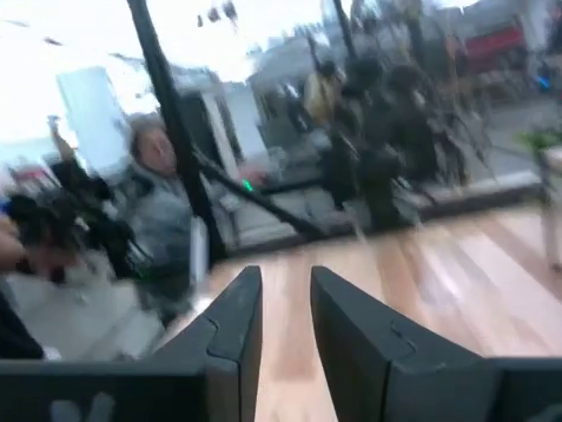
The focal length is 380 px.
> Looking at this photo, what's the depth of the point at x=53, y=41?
about 100.5 inches
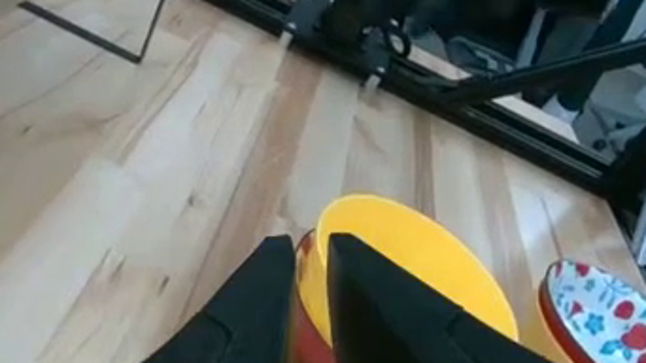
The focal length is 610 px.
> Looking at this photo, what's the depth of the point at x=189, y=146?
about 17.8 inches
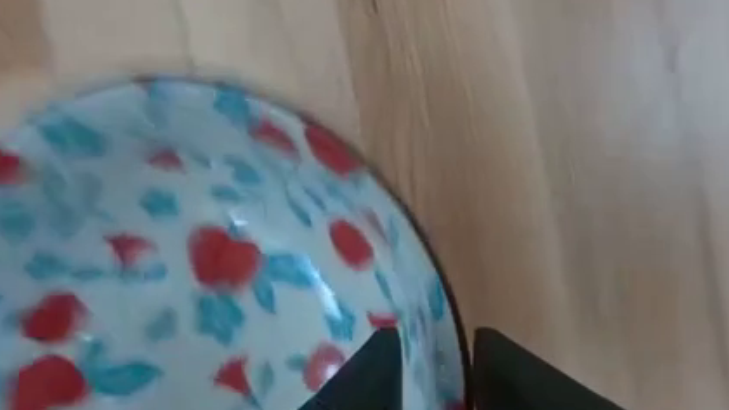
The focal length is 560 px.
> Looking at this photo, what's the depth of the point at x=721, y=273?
about 5.3 inches
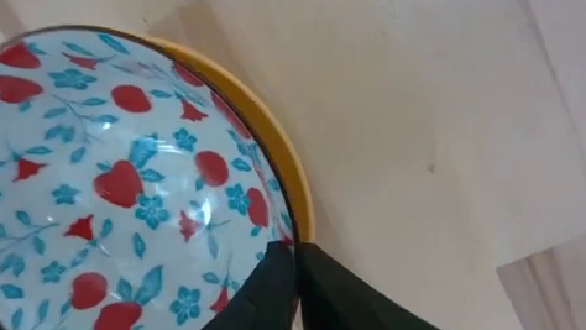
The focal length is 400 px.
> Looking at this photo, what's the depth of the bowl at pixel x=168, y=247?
about 6.4 inches
